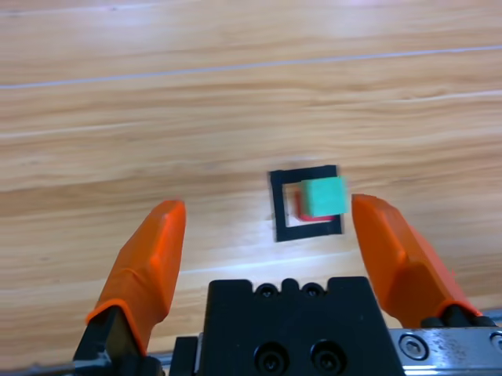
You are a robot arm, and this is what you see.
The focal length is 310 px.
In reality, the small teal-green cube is 2.0 in wide.
